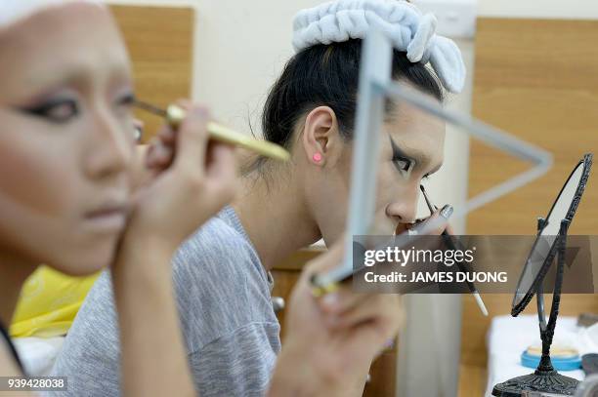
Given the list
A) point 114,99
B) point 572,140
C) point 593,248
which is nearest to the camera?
point 114,99

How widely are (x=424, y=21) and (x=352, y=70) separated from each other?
0.13 metres

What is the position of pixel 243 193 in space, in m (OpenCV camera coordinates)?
(-0.07, -0.01, 1.17)

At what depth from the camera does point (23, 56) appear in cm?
51

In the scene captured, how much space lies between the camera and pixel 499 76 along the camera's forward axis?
257cm

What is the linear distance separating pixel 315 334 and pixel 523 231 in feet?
6.79

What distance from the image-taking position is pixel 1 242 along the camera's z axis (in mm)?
540

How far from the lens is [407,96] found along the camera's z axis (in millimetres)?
478

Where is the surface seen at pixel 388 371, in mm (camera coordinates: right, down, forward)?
(247, 478, 2404)

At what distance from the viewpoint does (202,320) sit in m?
0.99

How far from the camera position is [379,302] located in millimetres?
587

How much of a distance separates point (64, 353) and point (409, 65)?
0.56 m

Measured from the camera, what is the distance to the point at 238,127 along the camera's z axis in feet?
8.27

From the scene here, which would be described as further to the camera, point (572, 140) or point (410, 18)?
point (572, 140)

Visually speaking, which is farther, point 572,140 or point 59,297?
point 572,140

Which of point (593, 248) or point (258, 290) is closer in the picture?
point (258, 290)

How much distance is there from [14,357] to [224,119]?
2241mm

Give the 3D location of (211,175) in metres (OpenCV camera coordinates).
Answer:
(-0.06, -0.02, 0.56)

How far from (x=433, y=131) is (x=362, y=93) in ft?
2.10

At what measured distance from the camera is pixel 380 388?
2395 mm

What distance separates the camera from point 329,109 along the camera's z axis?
1.12 m

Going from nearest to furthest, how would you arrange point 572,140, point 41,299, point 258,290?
1. point 258,290
2. point 41,299
3. point 572,140

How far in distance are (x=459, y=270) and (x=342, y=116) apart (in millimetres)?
285
